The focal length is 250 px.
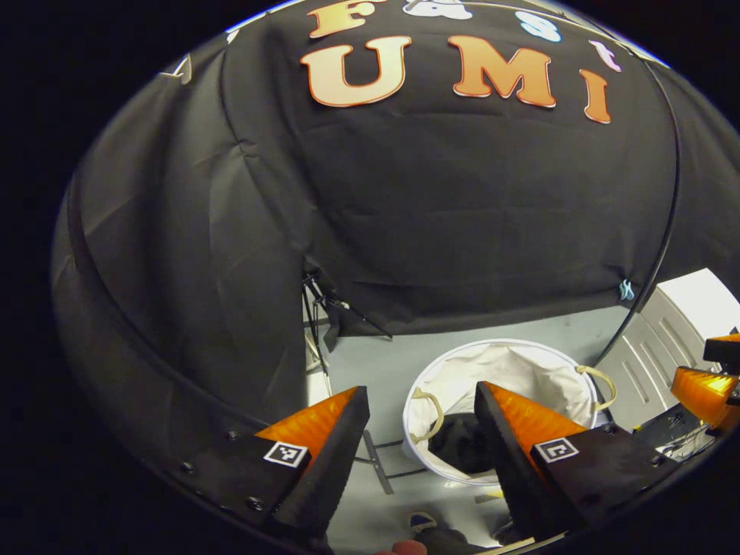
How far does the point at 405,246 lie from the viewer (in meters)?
0.821

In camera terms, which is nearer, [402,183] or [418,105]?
[418,105]

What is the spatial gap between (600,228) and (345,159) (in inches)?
36.38

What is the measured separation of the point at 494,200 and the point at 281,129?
733 mm

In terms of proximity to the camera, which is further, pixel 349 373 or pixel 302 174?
pixel 349 373

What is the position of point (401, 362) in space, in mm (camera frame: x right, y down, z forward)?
(121, 397, 950)

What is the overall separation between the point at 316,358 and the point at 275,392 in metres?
0.302

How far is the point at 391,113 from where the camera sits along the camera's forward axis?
55.0 cm

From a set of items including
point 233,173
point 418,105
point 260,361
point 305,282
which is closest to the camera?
point 418,105

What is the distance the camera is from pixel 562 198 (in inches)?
22.80

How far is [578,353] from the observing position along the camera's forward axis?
0.727 meters

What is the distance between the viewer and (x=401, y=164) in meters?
0.646

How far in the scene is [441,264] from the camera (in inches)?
33.16

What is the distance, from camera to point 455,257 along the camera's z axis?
81.5 centimetres

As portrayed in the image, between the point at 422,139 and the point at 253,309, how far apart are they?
2.488 feet

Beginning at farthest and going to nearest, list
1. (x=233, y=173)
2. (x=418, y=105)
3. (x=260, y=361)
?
1. (x=260, y=361)
2. (x=233, y=173)
3. (x=418, y=105)

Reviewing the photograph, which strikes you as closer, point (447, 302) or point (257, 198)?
point (257, 198)

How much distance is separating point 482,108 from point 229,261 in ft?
2.869

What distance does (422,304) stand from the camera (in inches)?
38.49

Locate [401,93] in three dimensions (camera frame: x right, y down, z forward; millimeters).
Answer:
(52, -585, 504)

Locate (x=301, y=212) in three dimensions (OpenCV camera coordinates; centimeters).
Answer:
(-24.2, -25.1, 80.5)

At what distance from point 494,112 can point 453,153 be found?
0.198 meters

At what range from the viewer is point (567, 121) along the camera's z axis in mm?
411
